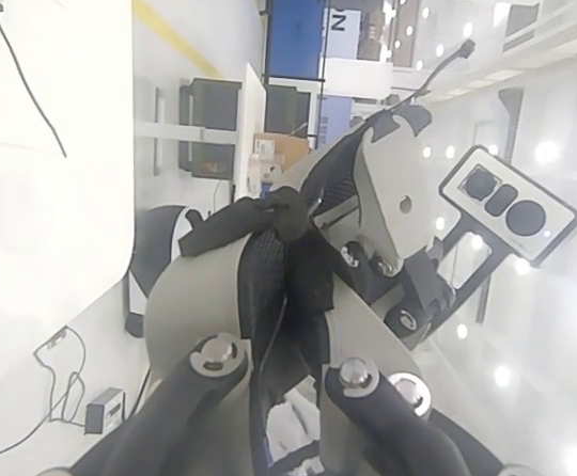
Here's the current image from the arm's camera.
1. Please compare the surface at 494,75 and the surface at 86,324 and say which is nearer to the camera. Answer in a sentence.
Pretty sure it's the surface at 86,324.
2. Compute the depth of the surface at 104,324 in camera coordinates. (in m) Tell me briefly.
Somewhere near 2.19 m.
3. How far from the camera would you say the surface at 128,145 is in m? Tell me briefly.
0.55 m or so.
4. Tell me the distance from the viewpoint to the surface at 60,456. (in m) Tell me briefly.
Around 1.86 m.
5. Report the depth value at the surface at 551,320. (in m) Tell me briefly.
Roughly 4.87 m from the viewpoint.
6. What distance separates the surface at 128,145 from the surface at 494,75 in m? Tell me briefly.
Roughly 6.10 m in a straight line.
